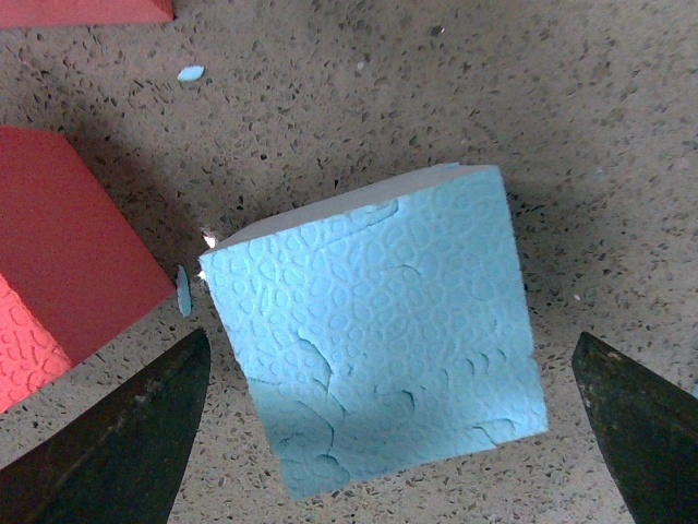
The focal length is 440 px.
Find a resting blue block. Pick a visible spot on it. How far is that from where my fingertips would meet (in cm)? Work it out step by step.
Where the fingertips would meet: pixel (392, 347), depth: about 10.2 cm
Resting blue block: pixel (372, 302), depth: about 8.4 cm
Ahead = object depth - fingertip depth = 8.4 - 10.2 = -1.8 cm
Right of the fingertips: about -0.6 cm
Down from the fingertips: about -1.2 cm
Distance = sqrt(ahead^2 + right^2 + down^2) = sqrt((-1.8)^2 + (-0.6)^2 + (-1.2)^2) = 2.2 cm
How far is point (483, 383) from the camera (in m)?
0.088
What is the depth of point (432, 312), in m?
0.085
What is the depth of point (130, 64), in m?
0.126
